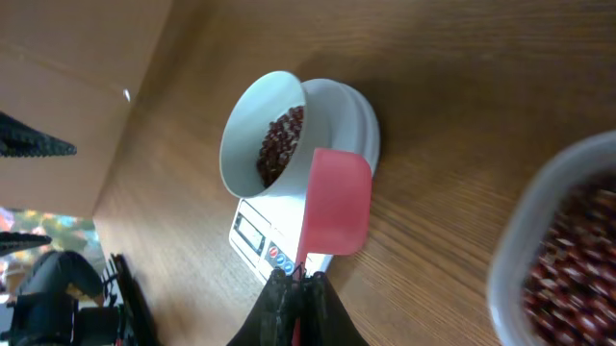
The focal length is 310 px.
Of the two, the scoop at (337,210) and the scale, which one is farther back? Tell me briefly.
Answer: The scale, it's more distant.
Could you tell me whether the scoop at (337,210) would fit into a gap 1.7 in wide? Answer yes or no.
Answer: Yes.
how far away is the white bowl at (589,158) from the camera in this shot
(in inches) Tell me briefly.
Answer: About 5.2 in.
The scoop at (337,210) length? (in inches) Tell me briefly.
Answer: 1.5 in, roughly.
